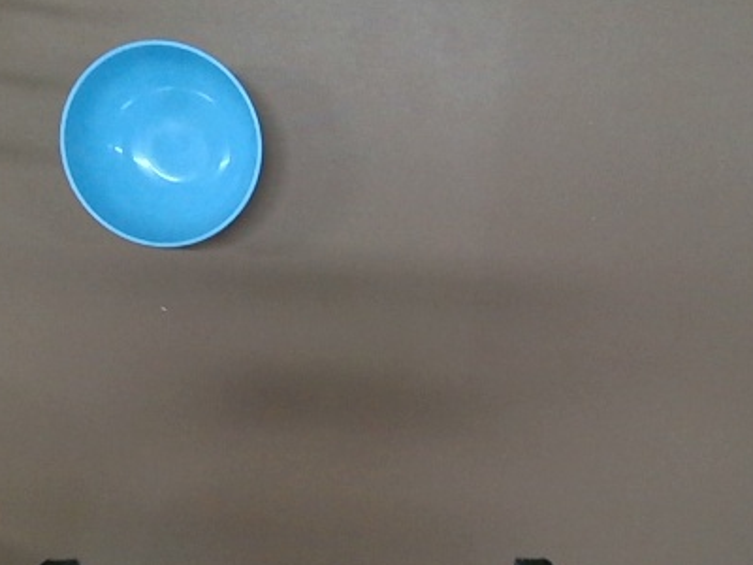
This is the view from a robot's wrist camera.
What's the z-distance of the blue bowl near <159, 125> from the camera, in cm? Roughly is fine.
around 52 cm

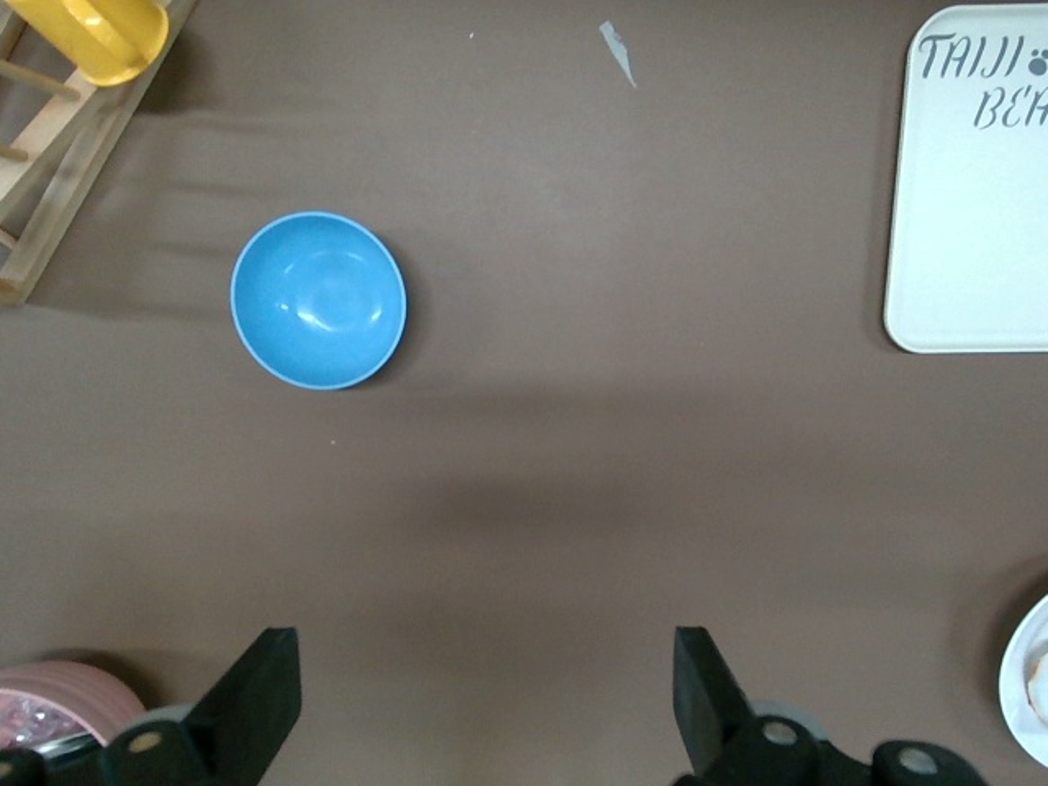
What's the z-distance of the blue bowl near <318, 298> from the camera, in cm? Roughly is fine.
around 53 cm

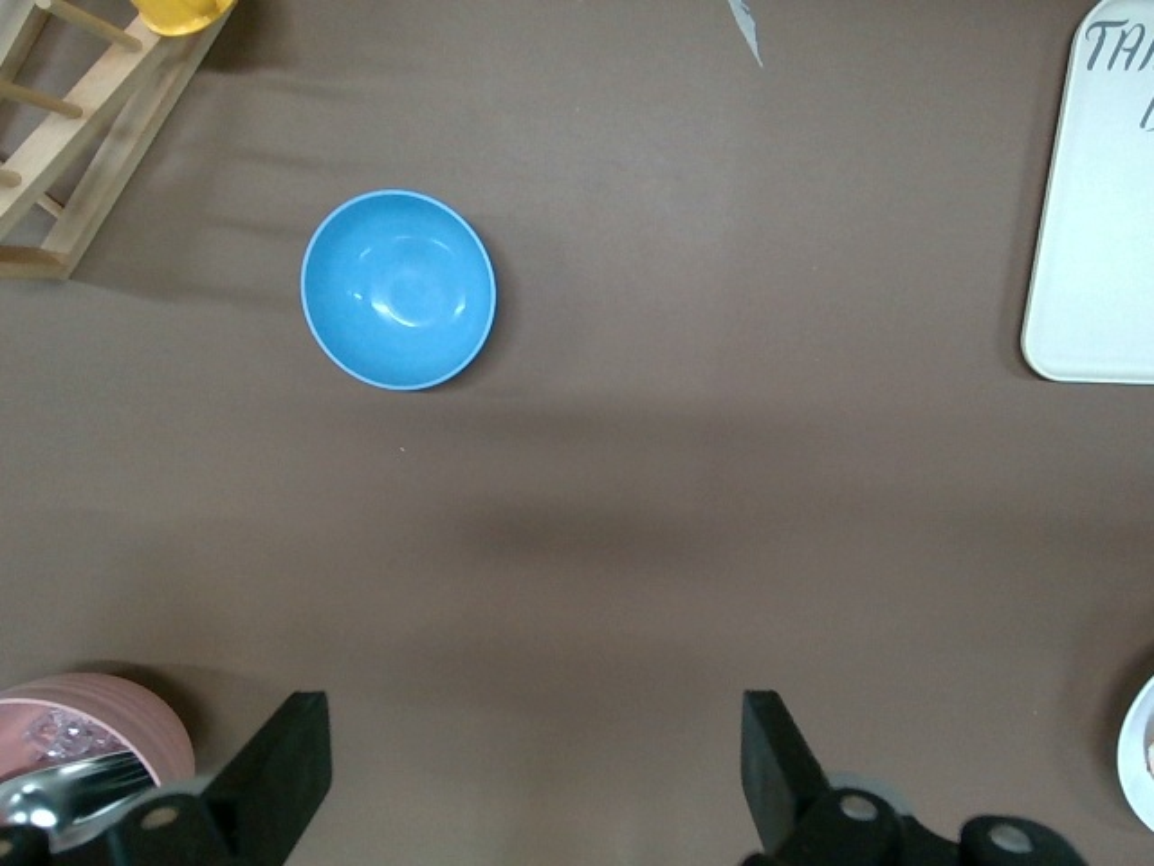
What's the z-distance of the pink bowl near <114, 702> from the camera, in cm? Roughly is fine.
around 55 cm

